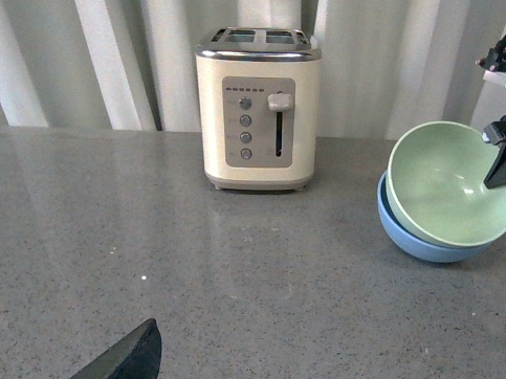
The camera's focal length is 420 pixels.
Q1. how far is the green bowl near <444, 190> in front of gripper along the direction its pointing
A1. approx. 37.2 cm

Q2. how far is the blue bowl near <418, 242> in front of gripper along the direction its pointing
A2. approx. 29.3 cm

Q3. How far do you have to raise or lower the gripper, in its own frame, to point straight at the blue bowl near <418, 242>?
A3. 13.9 cm down

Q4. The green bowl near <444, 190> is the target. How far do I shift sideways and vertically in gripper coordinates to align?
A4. 16.8 cm right, 11.5 cm down

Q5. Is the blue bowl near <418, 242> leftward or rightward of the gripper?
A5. right

